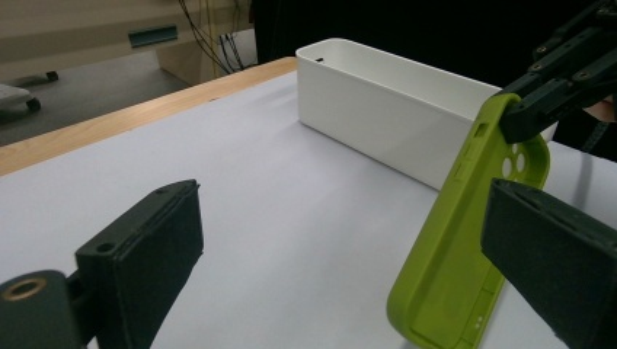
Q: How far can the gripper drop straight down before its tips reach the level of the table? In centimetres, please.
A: 14.8
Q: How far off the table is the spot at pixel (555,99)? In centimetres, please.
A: 15.2
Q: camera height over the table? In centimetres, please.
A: 22.7
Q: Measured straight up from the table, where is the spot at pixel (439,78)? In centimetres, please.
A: 8.6
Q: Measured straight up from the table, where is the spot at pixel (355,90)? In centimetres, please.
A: 8.0
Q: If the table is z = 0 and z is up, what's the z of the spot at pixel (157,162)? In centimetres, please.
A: 0.0
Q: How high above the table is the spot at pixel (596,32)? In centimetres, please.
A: 17.8
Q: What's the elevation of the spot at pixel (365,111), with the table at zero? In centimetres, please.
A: 5.9
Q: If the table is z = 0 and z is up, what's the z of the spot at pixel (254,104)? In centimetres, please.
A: 0.0
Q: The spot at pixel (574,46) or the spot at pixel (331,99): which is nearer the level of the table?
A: spot at pixel (331,99)
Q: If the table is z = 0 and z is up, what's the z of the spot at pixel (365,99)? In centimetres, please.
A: 7.3
